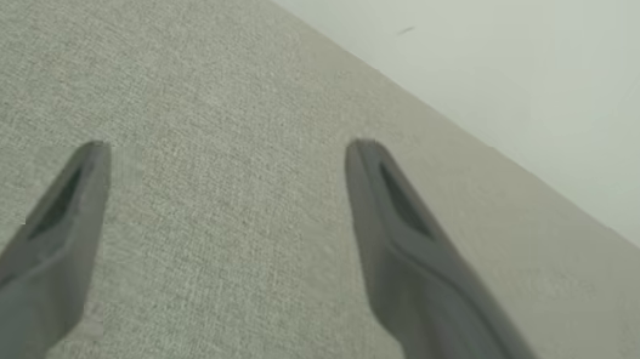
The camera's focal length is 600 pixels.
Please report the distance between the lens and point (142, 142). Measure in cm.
24.0 centimetres
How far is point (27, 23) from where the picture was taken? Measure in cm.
23.6 centimetres
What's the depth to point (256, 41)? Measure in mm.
365 millimetres
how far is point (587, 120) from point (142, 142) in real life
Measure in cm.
63.0 centimetres
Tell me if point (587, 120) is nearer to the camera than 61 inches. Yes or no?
yes
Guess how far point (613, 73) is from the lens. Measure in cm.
70.0 centimetres
